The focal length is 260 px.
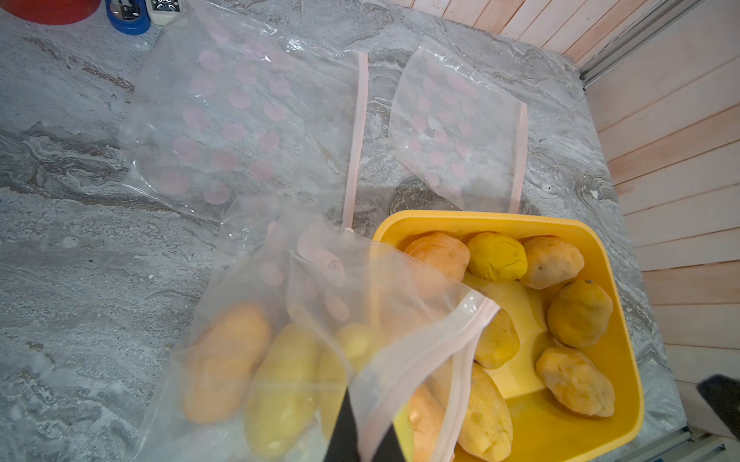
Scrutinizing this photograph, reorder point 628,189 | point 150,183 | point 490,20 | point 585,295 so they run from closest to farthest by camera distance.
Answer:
point 150,183, point 585,295, point 490,20, point 628,189

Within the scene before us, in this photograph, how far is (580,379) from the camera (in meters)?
0.306

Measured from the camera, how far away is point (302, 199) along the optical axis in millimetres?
303

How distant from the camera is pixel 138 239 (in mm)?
244

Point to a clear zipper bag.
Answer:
(400, 320)

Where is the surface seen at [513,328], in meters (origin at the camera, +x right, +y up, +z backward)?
(0.169, -0.097, -0.290)

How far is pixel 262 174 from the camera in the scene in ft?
0.969

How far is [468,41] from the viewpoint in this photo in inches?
18.50

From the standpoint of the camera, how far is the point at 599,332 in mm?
316

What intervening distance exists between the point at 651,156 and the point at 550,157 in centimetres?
24.3

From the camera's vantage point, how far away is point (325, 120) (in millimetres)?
337

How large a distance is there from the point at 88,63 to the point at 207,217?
0.191 metres

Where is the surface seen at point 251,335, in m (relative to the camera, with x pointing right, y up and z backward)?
(-0.089, -0.074, -0.205)

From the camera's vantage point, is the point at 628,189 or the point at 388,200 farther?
the point at 628,189

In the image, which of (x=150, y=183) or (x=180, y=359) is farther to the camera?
(x=150, y=183)

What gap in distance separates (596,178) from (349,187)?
50.0 cm

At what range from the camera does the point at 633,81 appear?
539 mm

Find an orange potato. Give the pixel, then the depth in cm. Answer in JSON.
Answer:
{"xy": [226, 360], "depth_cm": 19.5}

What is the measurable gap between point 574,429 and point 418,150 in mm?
370

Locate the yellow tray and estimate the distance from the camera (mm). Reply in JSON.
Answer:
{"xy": [480, 218], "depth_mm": 296}
